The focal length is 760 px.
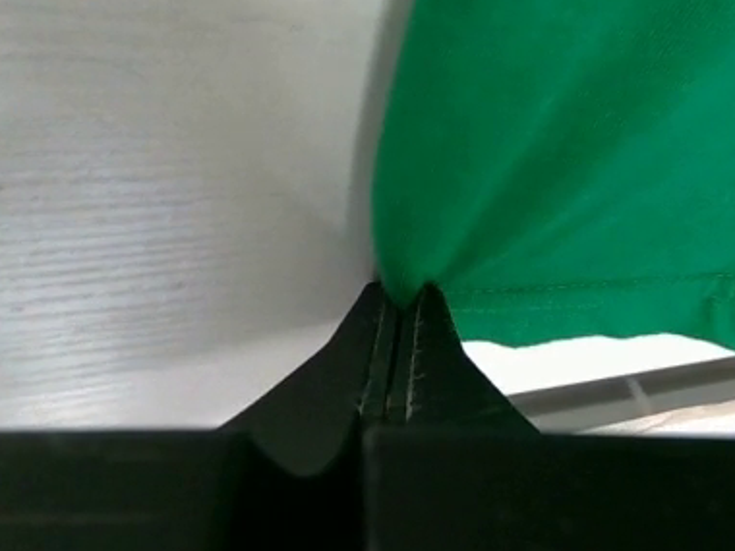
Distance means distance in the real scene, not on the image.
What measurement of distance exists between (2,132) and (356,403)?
0.06 metres

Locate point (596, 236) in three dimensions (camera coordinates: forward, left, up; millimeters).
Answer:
(150, -46, 8)

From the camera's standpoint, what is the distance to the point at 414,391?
93 mm

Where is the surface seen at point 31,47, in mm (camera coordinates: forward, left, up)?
(89, 39, 26)

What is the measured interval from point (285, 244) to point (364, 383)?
0.139ft

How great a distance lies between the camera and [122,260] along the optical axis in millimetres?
125

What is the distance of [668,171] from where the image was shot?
0.14 metres

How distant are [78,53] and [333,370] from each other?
0.05 m

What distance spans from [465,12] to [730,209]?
8.7cm

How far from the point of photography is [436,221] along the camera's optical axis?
13.2 centimetres

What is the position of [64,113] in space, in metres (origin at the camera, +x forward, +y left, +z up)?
(0.098, 0.038, 0.021)

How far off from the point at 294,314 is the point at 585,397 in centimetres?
11.3

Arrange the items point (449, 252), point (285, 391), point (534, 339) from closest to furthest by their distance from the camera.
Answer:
point (285, 391)
point (449, 252)
point (534, 339)

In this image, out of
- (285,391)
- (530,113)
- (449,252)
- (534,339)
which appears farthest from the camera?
(534,339)

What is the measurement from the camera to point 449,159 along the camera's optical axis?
12.0 centimetres

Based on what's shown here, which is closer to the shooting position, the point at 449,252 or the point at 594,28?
the point at 594,28

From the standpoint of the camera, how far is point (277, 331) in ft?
0.51

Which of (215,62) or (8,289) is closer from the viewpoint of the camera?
(215,62)

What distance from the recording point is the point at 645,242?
15.7cm

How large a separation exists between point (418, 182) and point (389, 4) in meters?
0.04

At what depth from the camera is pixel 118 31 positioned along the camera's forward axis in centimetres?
9.0

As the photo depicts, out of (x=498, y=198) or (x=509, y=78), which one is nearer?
(x=509, y=78)

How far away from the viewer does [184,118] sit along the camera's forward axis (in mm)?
103
